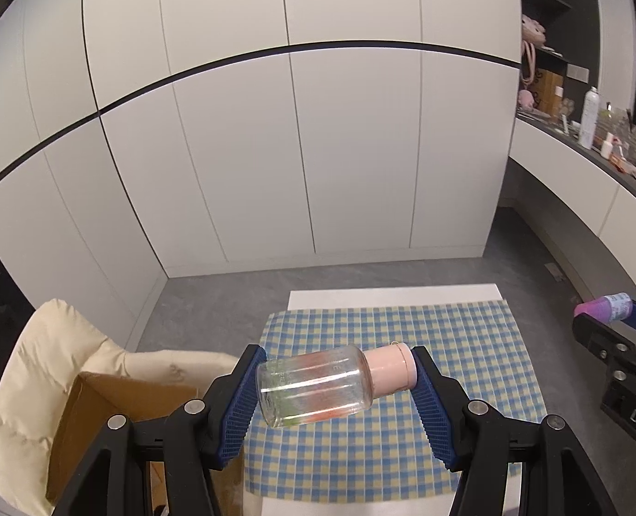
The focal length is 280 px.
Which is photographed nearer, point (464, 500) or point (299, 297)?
point (464, 500)

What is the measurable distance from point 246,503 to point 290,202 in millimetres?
1106

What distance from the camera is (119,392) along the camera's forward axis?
384mm

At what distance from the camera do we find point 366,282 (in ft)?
4.41

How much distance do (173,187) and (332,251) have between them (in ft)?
2.74

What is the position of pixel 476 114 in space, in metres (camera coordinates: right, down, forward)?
(0.625, -0.598, 0.913)

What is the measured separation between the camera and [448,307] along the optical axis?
0.61 m

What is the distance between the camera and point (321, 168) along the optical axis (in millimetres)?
1124

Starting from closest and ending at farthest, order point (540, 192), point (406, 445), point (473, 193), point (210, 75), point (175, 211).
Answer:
point (406, 445) < point (210, 75) < point (473, 193) < point (175, 211) < point (540, 192)

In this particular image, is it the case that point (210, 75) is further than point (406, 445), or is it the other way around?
point (210, 75)

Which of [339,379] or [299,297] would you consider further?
[299,297]

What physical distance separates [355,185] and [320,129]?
28.7 centimetres

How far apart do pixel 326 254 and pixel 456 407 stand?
1348 millimetres

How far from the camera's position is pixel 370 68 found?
2.786ft

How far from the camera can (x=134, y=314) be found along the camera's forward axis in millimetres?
1195

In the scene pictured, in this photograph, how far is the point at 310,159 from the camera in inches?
43.31

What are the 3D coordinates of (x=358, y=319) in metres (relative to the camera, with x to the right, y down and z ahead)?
(0.091, 0.138, 0.623)

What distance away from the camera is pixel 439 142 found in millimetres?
1016

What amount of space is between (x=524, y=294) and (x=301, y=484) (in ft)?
4.45

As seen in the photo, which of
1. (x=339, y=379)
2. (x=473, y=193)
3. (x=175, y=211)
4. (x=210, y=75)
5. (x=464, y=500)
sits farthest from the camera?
(x=175, y=211)

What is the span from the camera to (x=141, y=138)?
100.1 centimetres

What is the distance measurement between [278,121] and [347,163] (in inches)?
12.82

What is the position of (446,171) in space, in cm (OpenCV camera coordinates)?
(54.4, -38.2, 109.7)
